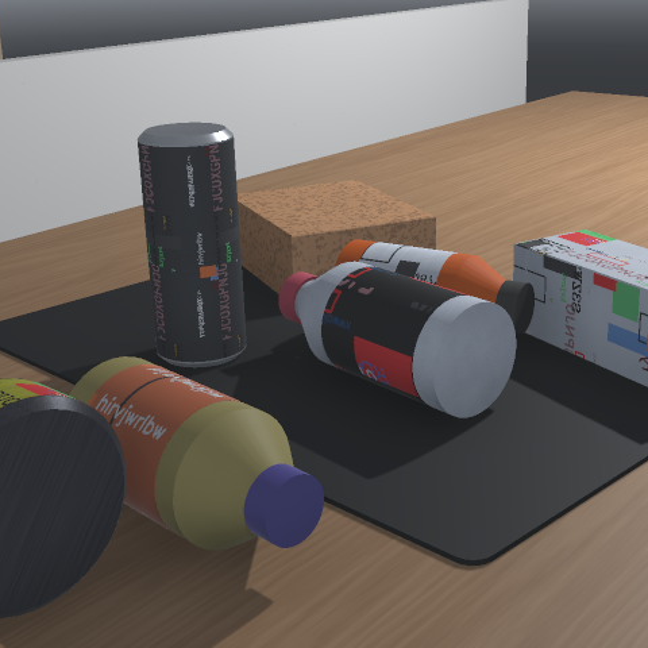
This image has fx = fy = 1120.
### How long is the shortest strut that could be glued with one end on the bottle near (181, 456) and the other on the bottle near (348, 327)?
10.1 centimetres

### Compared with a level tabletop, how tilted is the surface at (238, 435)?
36 deg

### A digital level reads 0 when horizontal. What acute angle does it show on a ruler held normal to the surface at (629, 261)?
90 deg

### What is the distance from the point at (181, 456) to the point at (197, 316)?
20.7 centimetres

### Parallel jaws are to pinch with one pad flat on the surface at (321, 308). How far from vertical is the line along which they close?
65 deg

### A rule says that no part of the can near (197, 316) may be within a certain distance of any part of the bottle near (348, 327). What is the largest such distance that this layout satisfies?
2.0 centimetres

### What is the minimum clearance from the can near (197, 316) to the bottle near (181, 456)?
10.7 centimetres

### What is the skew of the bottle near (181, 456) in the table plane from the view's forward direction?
42 deg

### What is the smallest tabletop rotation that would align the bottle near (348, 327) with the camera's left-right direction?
51 deg

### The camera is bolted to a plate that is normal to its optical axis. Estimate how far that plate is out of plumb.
20 deg

